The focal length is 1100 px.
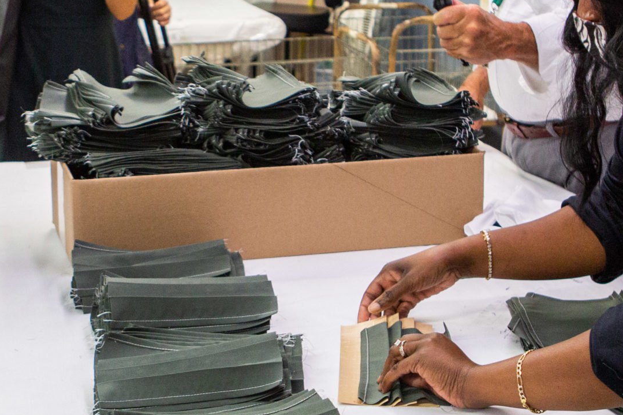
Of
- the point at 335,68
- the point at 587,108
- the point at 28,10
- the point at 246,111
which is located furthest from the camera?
the point at 335,68

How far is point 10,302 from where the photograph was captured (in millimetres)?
1724

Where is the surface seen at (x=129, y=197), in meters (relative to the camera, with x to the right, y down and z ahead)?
(-0.30, -0.02, 1.80)

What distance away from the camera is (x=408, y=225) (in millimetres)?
1978

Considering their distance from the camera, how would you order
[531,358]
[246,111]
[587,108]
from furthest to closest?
[246,111]
[587,108]
[531,358]

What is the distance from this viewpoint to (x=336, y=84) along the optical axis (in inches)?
92.3

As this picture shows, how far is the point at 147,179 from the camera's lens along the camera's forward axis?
1795mm

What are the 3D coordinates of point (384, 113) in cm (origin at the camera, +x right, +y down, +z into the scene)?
(13, -16, 191)

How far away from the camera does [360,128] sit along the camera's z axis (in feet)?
6.30

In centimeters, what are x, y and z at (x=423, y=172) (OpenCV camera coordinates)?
(20, -6, 195)

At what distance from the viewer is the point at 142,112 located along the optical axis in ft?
6.13

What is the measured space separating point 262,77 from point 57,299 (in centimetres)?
56

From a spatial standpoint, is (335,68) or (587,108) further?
(335,68)

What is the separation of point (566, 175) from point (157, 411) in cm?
97

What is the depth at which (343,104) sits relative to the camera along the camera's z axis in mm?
1939

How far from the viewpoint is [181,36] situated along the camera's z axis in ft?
15.0

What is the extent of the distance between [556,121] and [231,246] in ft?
2.25

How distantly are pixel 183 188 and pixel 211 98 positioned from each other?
0.55 feet

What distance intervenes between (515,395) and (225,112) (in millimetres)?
753

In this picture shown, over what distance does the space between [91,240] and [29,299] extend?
14 centimetres

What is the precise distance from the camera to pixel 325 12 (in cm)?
598
